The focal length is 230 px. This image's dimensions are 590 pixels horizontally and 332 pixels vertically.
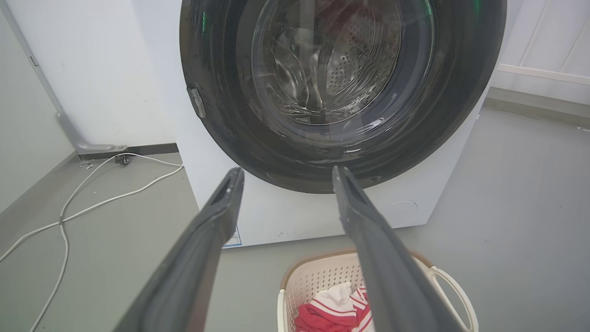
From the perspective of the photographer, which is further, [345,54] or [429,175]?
[429,175]

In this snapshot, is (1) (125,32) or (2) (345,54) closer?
(2) (345,54)

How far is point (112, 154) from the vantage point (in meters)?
1.060

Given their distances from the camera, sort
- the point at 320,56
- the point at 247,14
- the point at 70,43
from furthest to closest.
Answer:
the point at 70,43 > the point at 320,56 > the point at 247,14

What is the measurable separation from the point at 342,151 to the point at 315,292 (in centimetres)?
32.4

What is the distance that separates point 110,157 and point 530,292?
1.596 metres

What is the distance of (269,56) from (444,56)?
294 mm

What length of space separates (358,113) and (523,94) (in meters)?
1.664

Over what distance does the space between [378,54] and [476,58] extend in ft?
0.523

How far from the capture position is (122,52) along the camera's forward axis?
84.3 cm

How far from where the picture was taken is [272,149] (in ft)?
1.435

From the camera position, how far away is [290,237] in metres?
0.625

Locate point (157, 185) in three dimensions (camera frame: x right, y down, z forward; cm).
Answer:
(-56.2, 10.9, 92.1)

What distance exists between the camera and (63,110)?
3.039 ft

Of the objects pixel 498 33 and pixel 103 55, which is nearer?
pixel 498 33

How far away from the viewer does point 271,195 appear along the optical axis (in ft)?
1.729

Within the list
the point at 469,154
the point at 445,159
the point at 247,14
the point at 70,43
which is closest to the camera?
the point at 247,14

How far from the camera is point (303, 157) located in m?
0.457

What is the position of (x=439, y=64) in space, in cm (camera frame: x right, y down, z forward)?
(24.9, -16.3, 38.2)

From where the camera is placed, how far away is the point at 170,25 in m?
0.320

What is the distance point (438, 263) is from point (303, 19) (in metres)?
0.665

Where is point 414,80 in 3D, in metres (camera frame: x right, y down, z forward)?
(0.223, -0.146, 0.416)

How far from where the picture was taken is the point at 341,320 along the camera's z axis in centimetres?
44.8
